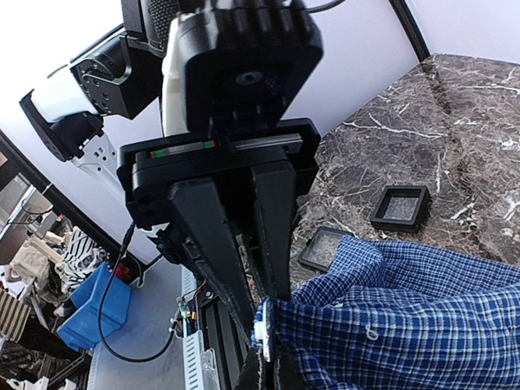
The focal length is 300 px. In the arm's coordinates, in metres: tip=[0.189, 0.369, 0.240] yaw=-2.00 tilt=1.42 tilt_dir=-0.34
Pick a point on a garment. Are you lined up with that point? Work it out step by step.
Garment: pixel (453, 333)
Spot straight below the gripper: below the picture
Offset right in the picture ≈ 0.063 m
Offset up in the picture ≈ 0.011 m
Picture right, in the arm's axes = (cos(yaw), sin(yaw)) = (cos(-2.00), sin(-2.00)) = (-0.416, -0.909)
Picture up, in the arm's axes = (-sin(yaw), cos(yaw)) = (0.909, -0.416)
Move = offset right · picture right + offset up · picture up = 0.063 · (-0.416, -0.909) + 0.011 · (0.909, -0.416) = (-0.016, -0.062) m
Goal = tip + move = (0.189, 0.369) + (-0.016, -0.062) = (0.173, 0.307) m
Distance to move = √((-0.016)² + (-0.062)²) = 0.064 m
Lined up (within 0.02 m)? 0.064 ≥ 0.02, so no
